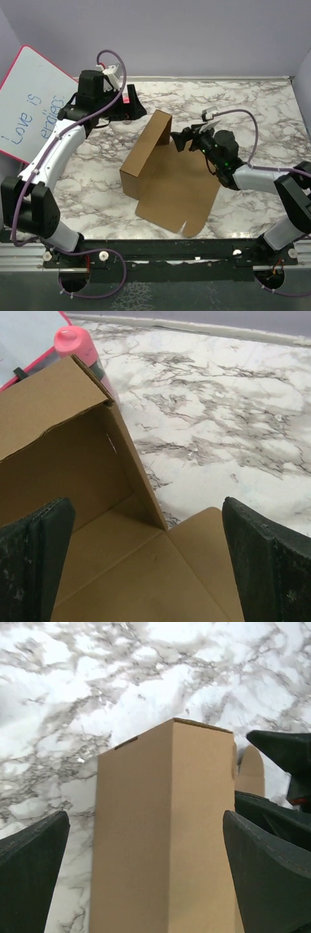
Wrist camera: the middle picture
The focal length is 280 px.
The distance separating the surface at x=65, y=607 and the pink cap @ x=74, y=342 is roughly 0.274 m.
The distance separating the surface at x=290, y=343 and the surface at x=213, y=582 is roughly 0.369 m.
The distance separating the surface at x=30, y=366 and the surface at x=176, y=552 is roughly 0.414 m.
